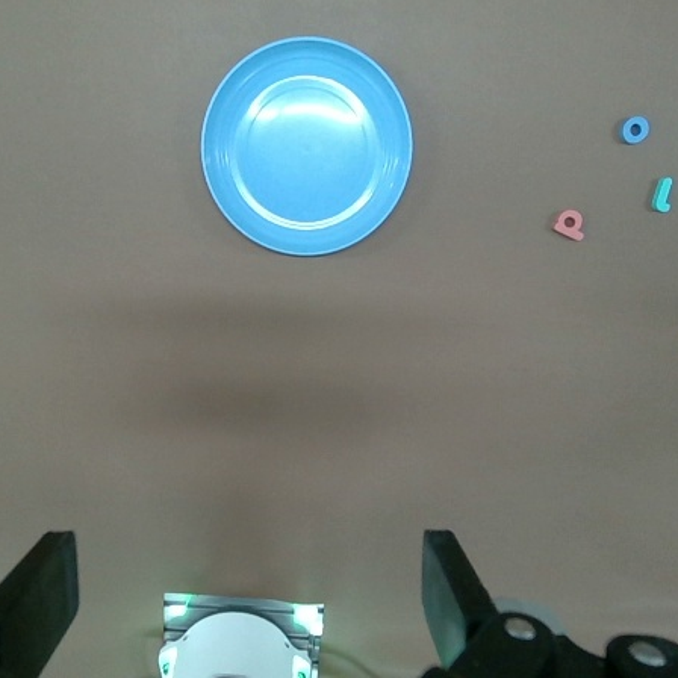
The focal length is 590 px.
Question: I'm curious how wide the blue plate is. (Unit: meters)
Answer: 0.197 m.

